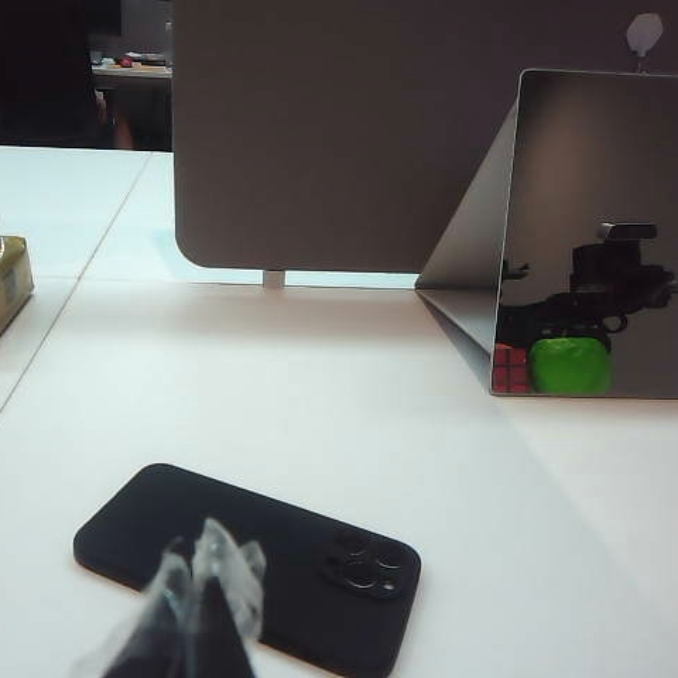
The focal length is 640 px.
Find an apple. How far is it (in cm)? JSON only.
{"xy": [569, 365], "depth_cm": 48.2}
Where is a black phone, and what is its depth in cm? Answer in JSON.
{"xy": [297, 596], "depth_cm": 29.3}
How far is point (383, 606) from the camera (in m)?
0.289
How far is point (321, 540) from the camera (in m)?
0.324
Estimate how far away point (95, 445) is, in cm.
40.6
